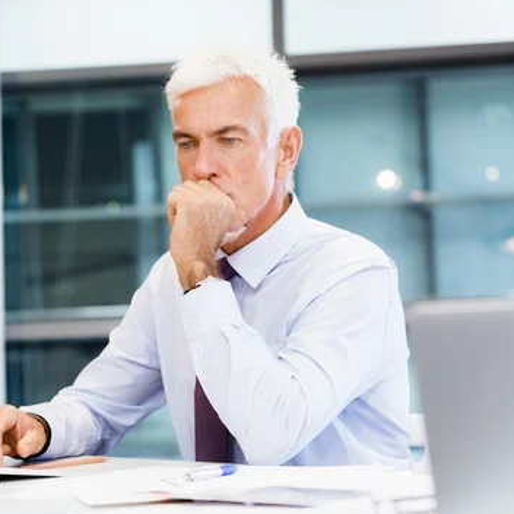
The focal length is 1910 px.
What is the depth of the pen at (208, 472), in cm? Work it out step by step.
Opposite edges: (185, 476), (237, 469)
Actual size parallel to the image plane ~ 5.7 cm
Size in pixels = sqrt((237 - 185)**2 + (476 - 469)**2) = 52 px
Depth = focal length * actual size / size in pixels = 1910 * 5.7 / 52 = 209.4 cm
